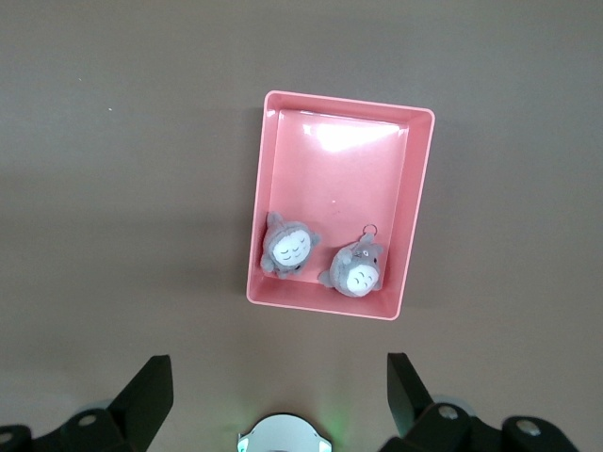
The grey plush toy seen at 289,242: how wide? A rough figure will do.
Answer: 8 centimeters.
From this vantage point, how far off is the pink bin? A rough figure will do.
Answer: 62 centimeters.
